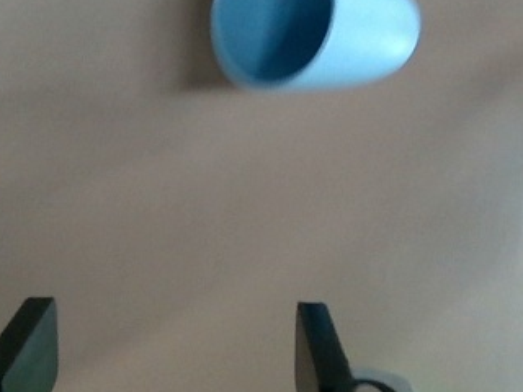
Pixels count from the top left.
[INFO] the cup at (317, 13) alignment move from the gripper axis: Right 6.0 cm; up 9.9 cm.
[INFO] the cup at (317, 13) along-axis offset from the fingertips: 15.6 cm.
